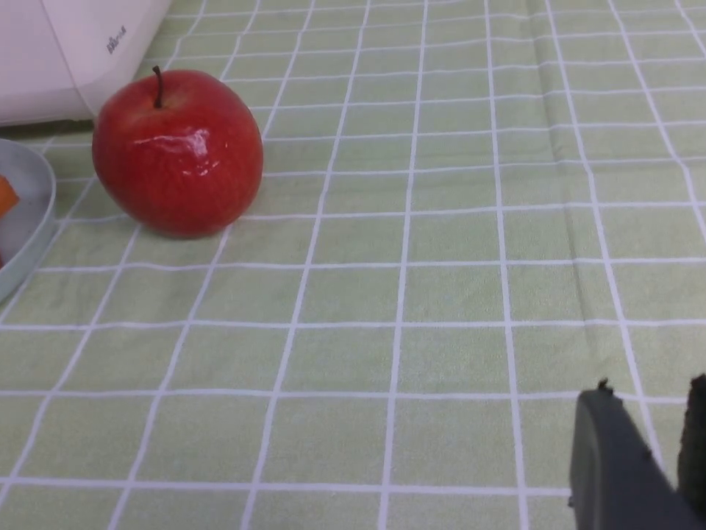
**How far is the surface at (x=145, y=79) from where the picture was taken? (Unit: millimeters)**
335

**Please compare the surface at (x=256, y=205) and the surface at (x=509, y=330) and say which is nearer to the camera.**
surface at (x=509, y=330)

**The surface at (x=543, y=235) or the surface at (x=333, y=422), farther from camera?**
surface at (x=543, y=235)

